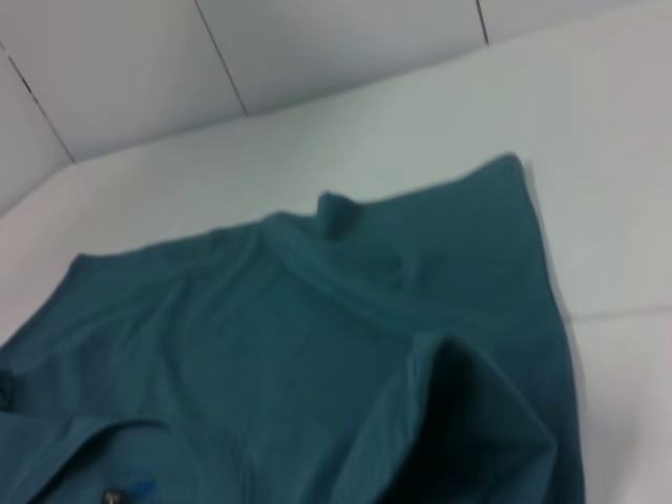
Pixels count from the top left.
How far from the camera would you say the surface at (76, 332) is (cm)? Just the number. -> 57.8
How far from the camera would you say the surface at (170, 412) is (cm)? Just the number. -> 42.7
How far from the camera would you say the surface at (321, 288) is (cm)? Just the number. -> 48.5
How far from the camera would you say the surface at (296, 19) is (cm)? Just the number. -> 91.0
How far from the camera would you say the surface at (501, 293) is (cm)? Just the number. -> 40.9
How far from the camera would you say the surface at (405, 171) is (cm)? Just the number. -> 62.2
